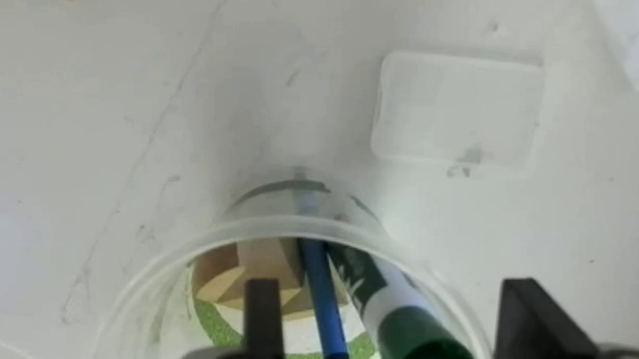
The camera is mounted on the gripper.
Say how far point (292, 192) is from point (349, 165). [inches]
0.9 inches
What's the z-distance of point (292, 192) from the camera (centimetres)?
27.3 centimetres
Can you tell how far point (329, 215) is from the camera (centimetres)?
26.0 centimetres
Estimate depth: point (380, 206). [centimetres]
28.1 centimetres
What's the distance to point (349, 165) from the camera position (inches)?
10.8 inches
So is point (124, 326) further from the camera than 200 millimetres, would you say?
Yes
